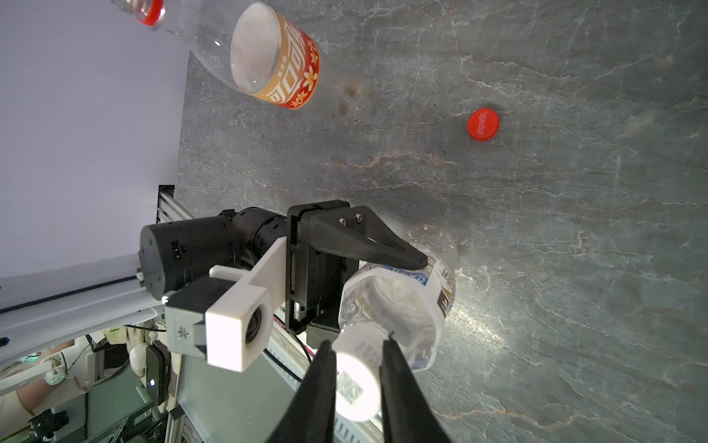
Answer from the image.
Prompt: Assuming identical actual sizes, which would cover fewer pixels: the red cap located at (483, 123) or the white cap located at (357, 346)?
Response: The red cap

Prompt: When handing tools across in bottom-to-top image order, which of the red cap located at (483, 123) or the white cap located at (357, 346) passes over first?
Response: The white cap

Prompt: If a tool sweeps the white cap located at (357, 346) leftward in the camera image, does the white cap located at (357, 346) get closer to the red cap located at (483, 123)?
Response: No

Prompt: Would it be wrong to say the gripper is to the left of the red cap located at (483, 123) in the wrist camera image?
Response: No

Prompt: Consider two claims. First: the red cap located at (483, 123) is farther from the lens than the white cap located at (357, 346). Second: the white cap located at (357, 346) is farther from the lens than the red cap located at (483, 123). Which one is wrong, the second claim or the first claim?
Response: The second claim

